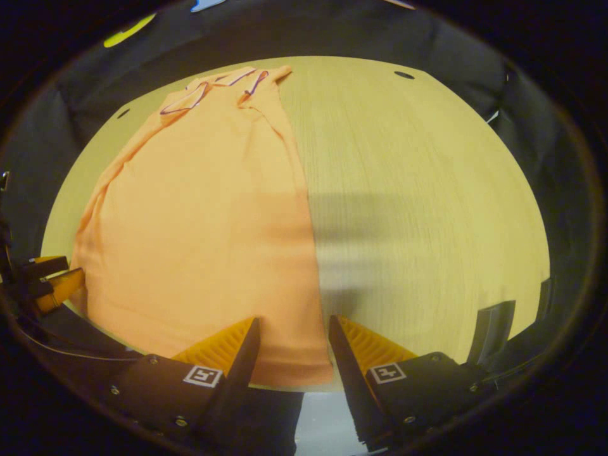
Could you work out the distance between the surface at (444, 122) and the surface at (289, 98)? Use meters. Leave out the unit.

0.265

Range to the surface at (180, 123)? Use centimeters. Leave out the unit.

25.8

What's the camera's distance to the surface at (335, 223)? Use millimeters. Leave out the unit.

177

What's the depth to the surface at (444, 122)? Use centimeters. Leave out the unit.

23.8

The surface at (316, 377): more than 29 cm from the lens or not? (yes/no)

no

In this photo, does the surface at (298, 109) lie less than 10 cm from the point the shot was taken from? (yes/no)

no

